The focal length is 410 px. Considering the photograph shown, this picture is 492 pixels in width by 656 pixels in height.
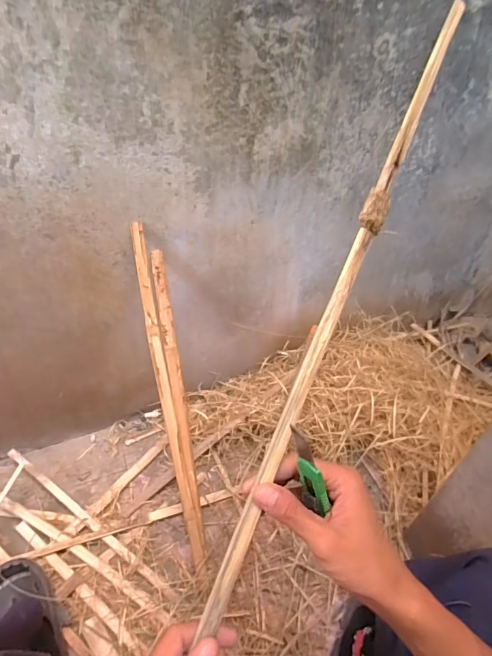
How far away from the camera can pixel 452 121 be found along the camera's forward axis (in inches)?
38.57

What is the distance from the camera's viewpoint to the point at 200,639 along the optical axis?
0.295 m

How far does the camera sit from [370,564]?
306 mm

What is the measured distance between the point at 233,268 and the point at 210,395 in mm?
412

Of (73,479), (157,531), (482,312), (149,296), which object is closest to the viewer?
(149,296)

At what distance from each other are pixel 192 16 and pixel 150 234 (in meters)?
0.376

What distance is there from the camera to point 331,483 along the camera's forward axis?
13.08 inches

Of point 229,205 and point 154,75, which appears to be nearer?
point 154,75

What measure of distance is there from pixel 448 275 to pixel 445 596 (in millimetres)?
1093

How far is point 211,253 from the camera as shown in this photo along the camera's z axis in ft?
3.083

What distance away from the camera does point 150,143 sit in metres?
0.739

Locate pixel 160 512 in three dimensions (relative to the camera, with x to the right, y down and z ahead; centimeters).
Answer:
(-21.0, 45.3, 98.2)

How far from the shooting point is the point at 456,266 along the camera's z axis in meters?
1.329

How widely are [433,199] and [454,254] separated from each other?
0.257 m

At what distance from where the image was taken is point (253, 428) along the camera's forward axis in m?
1.073

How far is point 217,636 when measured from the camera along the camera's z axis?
0.301m

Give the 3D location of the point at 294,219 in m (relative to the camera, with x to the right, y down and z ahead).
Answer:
(0.115, -0.255, 0.971)

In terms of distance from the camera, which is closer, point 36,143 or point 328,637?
point 36,143

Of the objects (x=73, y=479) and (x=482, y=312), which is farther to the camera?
(x=482, y=312)

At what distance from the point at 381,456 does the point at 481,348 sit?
0.574 m

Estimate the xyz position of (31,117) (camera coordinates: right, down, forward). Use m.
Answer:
(-0.341, -0.333, 0.641)

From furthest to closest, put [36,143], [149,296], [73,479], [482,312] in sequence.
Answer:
1. [482,312]
2. [73,479]
3. [149,296]
4. [36,143]

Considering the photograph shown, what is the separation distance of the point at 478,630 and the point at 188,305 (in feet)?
2.607
